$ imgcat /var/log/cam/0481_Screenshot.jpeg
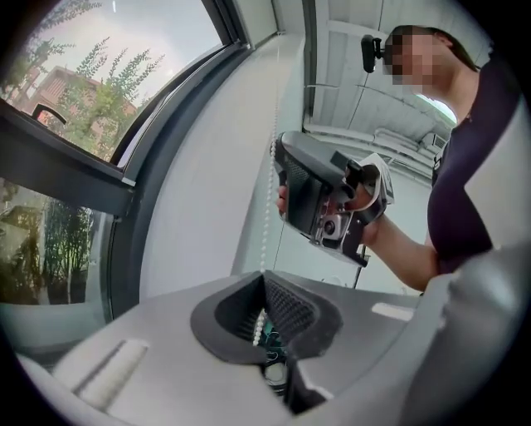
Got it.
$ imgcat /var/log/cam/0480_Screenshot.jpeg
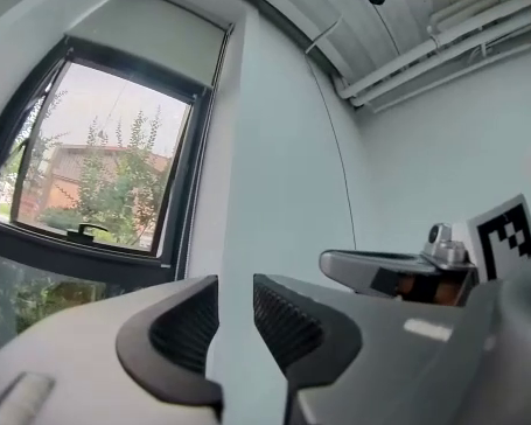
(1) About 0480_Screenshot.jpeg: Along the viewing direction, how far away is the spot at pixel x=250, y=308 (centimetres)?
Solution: About 41.9 cm.
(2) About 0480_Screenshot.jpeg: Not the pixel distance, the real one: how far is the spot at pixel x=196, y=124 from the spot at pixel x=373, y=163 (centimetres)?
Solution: About 162.9 cm.
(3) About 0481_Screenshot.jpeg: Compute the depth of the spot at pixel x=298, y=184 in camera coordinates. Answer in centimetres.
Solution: About 15.5 cm.
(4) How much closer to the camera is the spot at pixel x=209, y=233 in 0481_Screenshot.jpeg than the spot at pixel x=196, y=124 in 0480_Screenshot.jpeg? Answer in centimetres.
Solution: 47.0 cm.
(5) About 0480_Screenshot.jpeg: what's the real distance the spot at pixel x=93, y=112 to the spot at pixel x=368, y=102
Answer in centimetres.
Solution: About 225.2 cm.
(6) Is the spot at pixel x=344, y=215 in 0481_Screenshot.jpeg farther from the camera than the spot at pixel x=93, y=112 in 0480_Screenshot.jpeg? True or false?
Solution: False.
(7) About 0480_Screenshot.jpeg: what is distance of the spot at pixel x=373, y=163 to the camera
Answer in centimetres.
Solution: About 157.8 cm.
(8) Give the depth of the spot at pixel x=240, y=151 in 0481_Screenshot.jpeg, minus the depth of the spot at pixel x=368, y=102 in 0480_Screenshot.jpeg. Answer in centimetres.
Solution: -134.4 cm.
